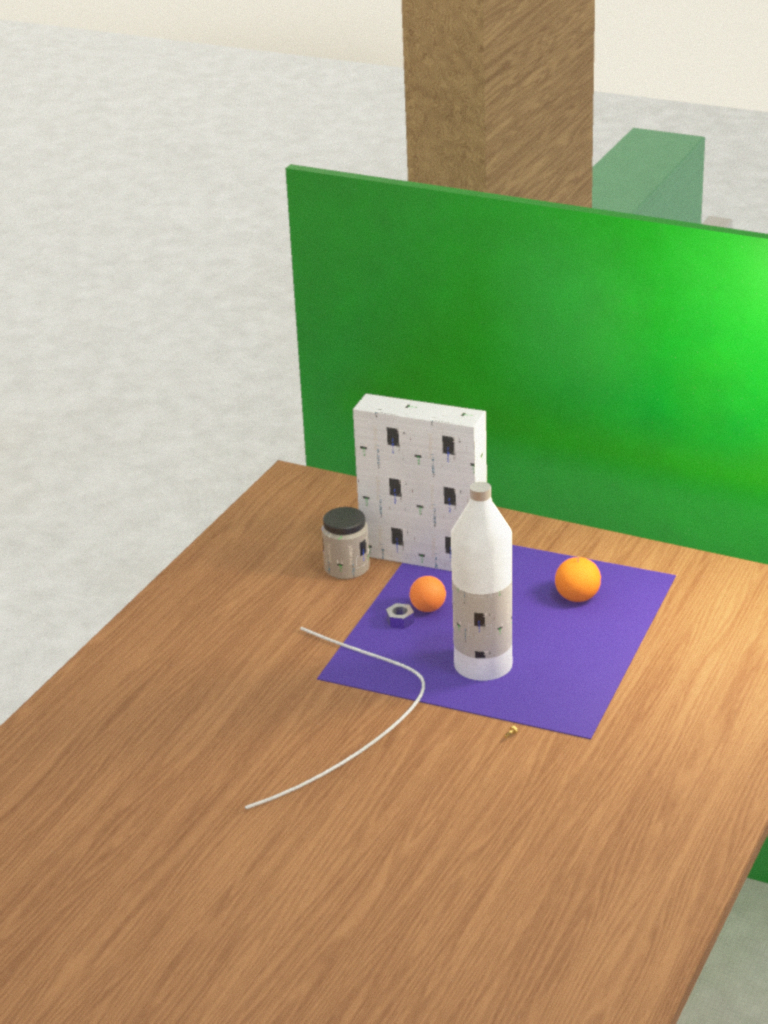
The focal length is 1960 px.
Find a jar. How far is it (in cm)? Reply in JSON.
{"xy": [345, 543], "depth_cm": 315.0}
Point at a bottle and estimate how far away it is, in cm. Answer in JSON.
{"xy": [482, 588], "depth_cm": 285.2}
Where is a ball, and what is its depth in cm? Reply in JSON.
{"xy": [427, 594], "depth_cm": 306.2}
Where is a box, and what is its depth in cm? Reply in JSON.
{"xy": [416, 475], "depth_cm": 312.5}
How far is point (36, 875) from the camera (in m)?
2.61
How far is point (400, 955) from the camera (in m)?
2.45
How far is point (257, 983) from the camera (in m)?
2.42
